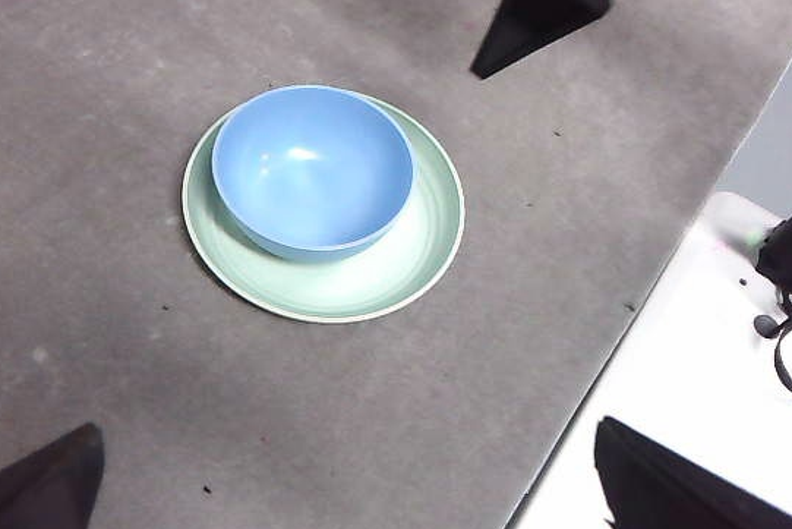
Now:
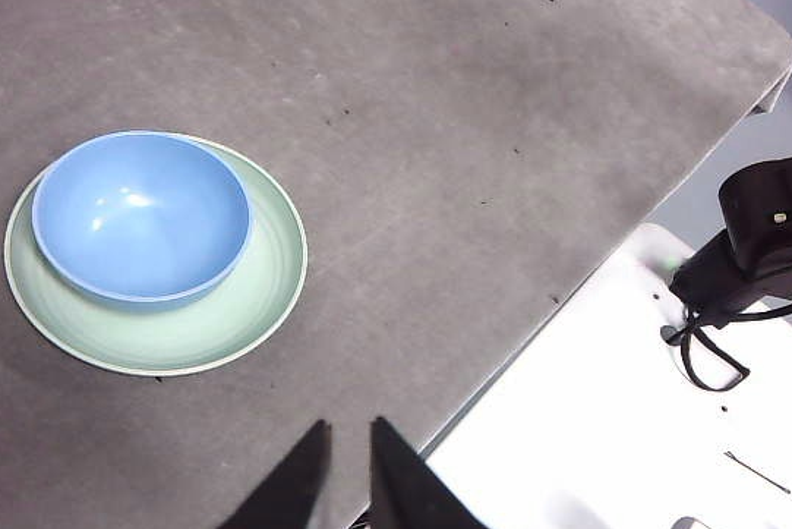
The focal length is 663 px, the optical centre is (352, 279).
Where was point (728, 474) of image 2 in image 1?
out of view
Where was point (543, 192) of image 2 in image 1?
[596, 179]
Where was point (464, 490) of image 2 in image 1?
out of view
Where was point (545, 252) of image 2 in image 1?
[609, 252]
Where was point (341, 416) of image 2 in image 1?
[415, 495]
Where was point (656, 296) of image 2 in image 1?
[743, 281]
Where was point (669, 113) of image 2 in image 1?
[722, 53]
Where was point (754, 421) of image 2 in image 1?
out of view
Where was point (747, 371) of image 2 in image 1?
out of view
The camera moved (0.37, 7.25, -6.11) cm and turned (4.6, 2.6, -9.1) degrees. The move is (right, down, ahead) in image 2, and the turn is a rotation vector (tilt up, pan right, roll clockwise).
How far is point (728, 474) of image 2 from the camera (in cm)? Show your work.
Same point in image 1: out of view, so can't triangulate
Depth by eye ≈ 50.2 cm
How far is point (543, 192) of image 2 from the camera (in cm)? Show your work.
Same point in image 1: (596, 179)
Lens distortion: small
Without the rotation = (596, 179) rotated by (-4.6, -2.6, 9.1) degrees = (569, 270)
Disparity in y = 270 - 192 = 78 px
Pixels from centre = 270 - 279 = -9 px
Depth = (focal length × move down - pixels from centre × move ahead) / disparity = (663 × 7.25 - (-9) × (-6.11)) / 78 = (4806.75 - 54.99) / 78 = 4751.76 / 78 = 60.9 cm
